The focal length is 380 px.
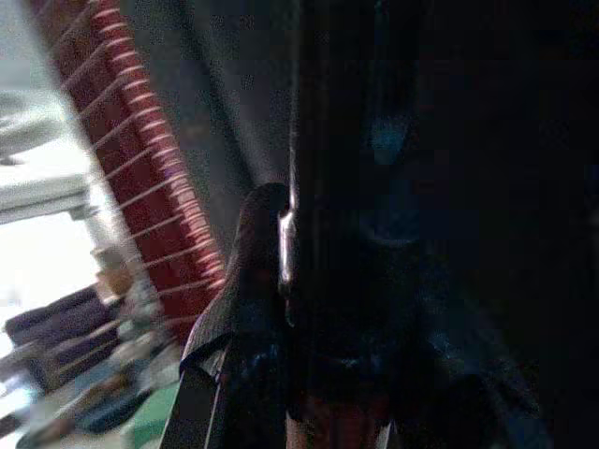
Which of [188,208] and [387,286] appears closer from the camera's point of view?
[387,286]

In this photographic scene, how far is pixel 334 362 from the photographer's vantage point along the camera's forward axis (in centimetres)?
6.0

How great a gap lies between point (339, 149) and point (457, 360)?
0.119 feet

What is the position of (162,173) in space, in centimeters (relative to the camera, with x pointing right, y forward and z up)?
(-18.8, 50.4, 6.9)

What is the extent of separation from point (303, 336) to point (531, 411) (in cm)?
3.4

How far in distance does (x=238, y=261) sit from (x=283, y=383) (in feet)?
0.074

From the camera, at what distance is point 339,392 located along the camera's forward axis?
0.062m

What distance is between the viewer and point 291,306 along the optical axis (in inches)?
2.40

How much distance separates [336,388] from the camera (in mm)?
62

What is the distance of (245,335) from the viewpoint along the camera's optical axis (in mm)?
58

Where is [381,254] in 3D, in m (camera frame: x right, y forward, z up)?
(0.011, 0.054, -0.004)

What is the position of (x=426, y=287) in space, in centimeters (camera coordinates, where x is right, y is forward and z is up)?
(2.0, 6.1, -1.0)

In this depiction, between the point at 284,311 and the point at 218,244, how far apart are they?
0.433 m

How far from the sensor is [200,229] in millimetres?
488

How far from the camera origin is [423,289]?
6.0 centimetres

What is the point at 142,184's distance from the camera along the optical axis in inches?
20.53

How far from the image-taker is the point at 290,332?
6.3cm

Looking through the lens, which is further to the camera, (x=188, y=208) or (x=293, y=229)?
(x=188, y=208)

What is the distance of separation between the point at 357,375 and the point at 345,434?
0.56 inches

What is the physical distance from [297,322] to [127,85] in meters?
0.554

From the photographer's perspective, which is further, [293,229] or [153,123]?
[153,123]
